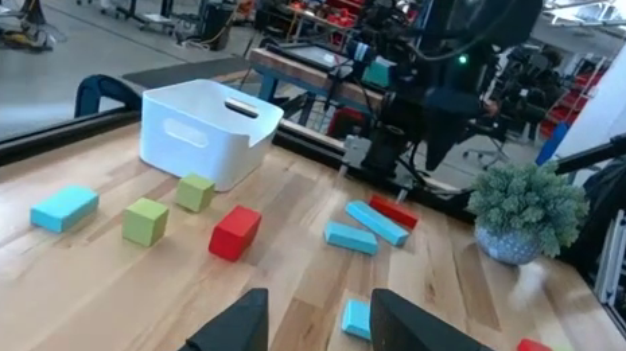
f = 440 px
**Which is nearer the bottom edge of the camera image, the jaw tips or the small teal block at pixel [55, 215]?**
The jaw tips are closer to the bottom edge than the small teal block at pixel [55, 215].

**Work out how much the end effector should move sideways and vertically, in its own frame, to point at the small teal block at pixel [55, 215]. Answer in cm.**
To center the small teal block at pixel [55, 215] on the tool axis, the gripper moves 20.4 cm to the left and 5.3 cm down.

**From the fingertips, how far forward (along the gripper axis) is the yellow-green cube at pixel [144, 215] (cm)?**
Depth-wise, along the approach, the yellow-green cube at pixel [144, 215] lies in front of the fingers by 26.6 cm.

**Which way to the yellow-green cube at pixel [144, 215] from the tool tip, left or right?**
For alignment with the yellow-green cube at pixel [144, 215], the direction of travel is left.

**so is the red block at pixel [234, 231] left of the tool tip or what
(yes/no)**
yes

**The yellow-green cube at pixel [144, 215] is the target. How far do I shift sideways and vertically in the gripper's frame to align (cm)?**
In gripper coordinates, pointing the fingers straight at the yellow-green cube at pixel [144, 215] calls for a shift of 13.5 cm to the left and 5.8 cm down.

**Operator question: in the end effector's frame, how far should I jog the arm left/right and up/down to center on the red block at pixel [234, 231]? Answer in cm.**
The alignment correction needed for the red block at pixel [234, 231] in the gripper frame is 6.0 cm to the left and 8.0 cm down.

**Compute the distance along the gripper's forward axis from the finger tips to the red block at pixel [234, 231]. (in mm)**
The fingertips would draw even with the red block at pixel [234, 231] after a forward move of 285 mm.

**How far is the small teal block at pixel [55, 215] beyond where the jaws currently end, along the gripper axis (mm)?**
Projected onto the approach axis, the distance from the fingertips to the small teal block at pixel [55, 215] comes to 249 mm.

